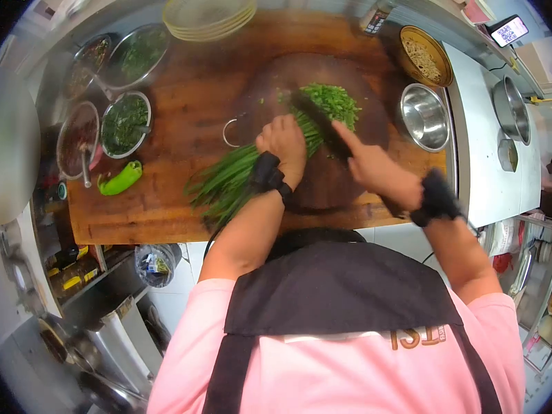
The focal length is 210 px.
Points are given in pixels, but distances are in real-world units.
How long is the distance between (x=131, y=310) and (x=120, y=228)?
59.4cm

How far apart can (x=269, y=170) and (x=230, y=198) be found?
0.132 meters

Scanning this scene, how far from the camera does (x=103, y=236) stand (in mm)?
453

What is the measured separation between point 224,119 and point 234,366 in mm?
435

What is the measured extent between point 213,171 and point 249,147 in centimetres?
9.2

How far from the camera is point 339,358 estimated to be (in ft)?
0.384

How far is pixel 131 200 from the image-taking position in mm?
439

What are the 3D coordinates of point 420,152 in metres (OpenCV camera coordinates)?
(0.381, -0.146, 0.453)

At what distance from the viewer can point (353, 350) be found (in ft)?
0.395

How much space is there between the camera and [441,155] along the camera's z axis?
476 mm

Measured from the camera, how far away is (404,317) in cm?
13.9

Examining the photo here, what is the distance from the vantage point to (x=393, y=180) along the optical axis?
0.264 meters

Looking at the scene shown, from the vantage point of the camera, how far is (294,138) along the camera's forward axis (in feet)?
1.164

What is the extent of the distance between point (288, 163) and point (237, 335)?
10.80 inches

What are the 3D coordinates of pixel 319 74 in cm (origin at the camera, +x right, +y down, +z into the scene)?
(9.4, -29.4, 39.7)

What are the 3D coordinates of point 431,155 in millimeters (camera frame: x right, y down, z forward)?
(433, -147, 464)

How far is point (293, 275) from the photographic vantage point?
194mm
